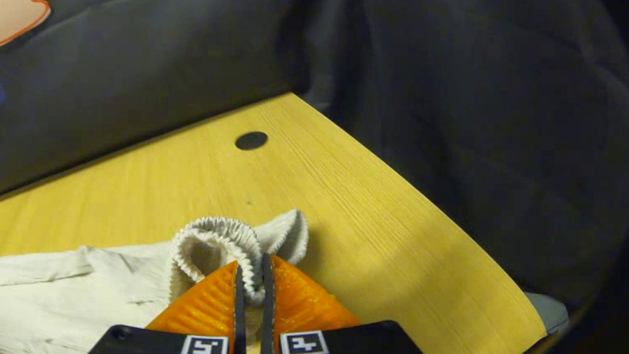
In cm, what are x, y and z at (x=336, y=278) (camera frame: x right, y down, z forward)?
(2.8, 11.7, 25.8)

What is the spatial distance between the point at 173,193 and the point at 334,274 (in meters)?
0.268

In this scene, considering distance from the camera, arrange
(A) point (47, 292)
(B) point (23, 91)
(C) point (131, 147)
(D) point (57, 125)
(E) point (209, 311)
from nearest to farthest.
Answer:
(E) point (209, 311)
(A) point (47, 292)
(B) point (23, 91)
(D) point (57, 125)
(C) point (131, 147)

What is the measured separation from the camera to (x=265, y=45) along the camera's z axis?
467mm

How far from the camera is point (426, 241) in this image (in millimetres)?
286

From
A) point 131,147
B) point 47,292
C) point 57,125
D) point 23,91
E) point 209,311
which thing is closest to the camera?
point 209,311

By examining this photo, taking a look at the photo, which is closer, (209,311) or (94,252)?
(209,311)

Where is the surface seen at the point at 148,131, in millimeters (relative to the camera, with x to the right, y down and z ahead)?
(-341, -104, 469)

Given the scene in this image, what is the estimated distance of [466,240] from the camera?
0.920ft

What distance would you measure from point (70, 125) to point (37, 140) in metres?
0.106

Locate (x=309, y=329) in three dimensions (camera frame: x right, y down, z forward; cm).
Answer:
(0.2, 6.2, 8.2)

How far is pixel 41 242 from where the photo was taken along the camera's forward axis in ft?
0.825

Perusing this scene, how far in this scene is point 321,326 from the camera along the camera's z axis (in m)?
0.084

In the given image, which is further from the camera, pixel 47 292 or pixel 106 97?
pixel 106 97

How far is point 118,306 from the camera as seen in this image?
0.622ft

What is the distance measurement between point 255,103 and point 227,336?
589mm

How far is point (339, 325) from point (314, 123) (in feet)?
1.505

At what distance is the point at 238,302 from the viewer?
94 mm

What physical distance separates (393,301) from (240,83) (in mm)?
505

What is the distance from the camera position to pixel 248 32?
425 millimetres

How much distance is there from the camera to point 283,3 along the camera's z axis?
424 mm

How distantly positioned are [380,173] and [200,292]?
329 mm

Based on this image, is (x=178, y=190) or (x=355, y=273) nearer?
(x=355, y=273)
